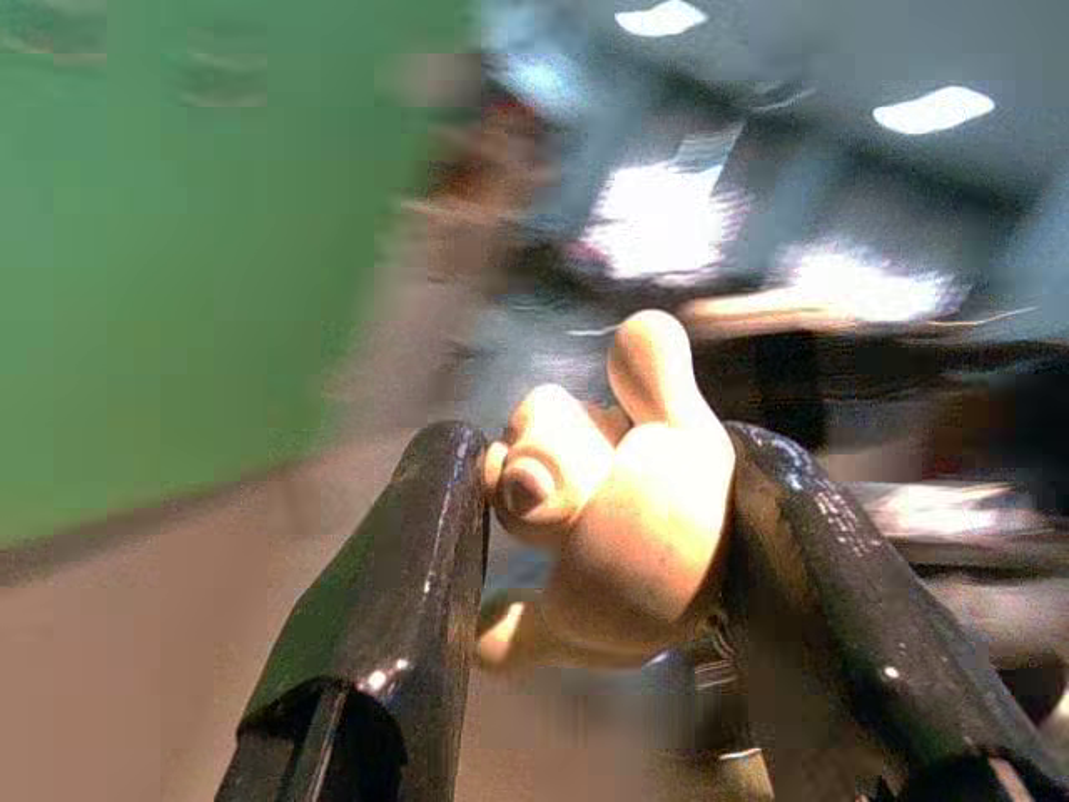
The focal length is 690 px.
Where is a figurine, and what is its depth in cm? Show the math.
Location: (618, 488)
Edges: (487, 486), (727, 495)
Span in pixels = √((727 - 487)² + (495 - 486)²) = 240 px
Real span ≈ 3.1 cm
Distance = focal length · real span / span in pixels = 690 · 3.1 / 240 = 8.9 cm
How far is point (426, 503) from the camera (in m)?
0.074
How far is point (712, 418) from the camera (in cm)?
9.4
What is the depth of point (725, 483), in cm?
8.6
